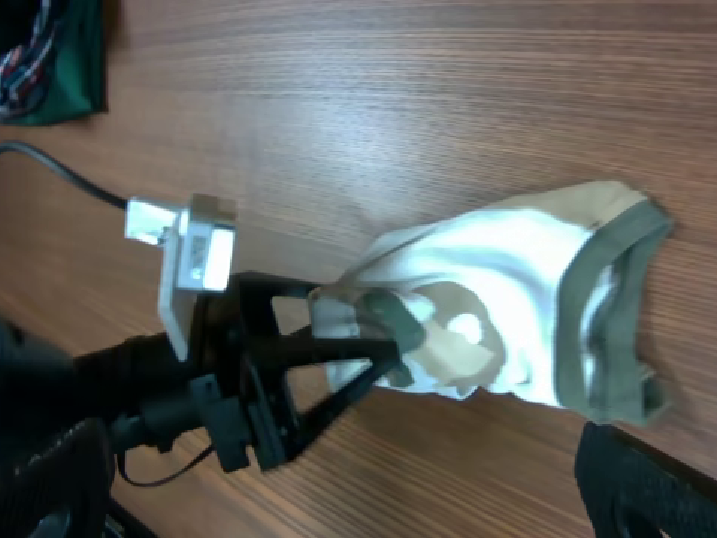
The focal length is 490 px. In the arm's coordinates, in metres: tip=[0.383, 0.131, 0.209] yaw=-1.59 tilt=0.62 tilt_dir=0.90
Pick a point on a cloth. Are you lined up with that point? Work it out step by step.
Cloth: pixel (525, 305)
Where the gripper would land, going straight down: (533, 313)
Error right in the picture: about -0.004 m
Error up in the picture: about 0.004 m
Picture right, in the arm's axes = (cos(yaw), sin(yaw)) = (cos(-1.59), sin(-1.59)) = (-0.019, -1.000)
Picture up, in the arm's axes = (-sin(yaw), cos(yaw)) = (1.000, -0.019)
Move = error right * picture right + error up * picture up = -0.004 * (-0.019, -1.000) + 0.004 * (1.000, -0.019) = (0.004, 0.004) m
Goal = tip + move = (0.383, 0.131) + (0.004, 0.004) = (0.387, 0.135) m
Length of the move = sqrt(0.004^2 + 0.004^2) = 0.006 m
Lined up (within 0.02 m)? 0.006 < 0.02, so yes
